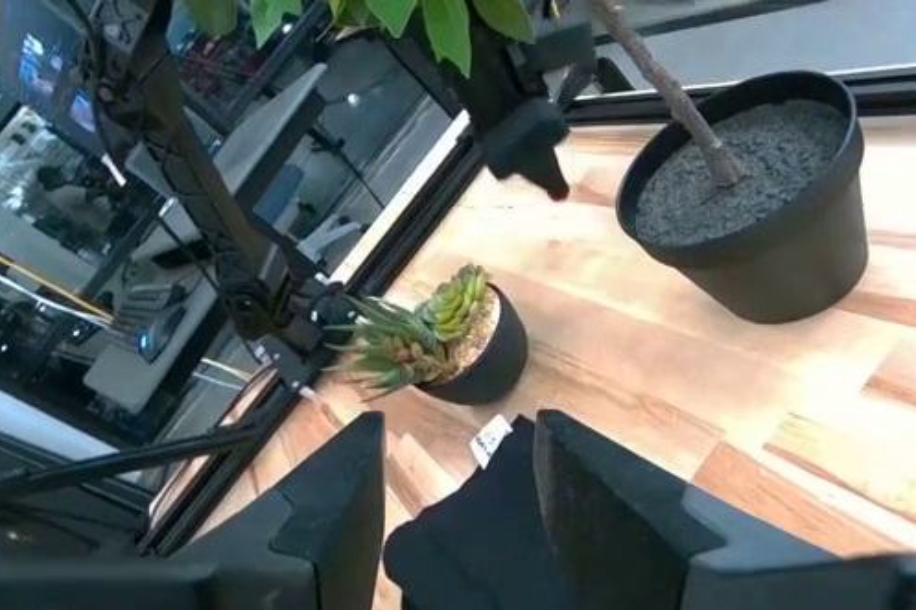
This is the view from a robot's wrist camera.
Along the gripper's forward direction, how far do the fingertips have left to the black cloth at (470, 568)?
Answer: 20.8 cm
wrist cam says up or down from the tool axis for the black cloth at (470, 568)?
Answer: Down
How much left-right adjustment before the fingers are lined up with the black cloth at (470, 568)?
Answer: 2.7 cm to the right
Check whether the small succulent at (450, 306) sits less than 10 cm away from the jaw tips. Answer yes or no.
Answer: No
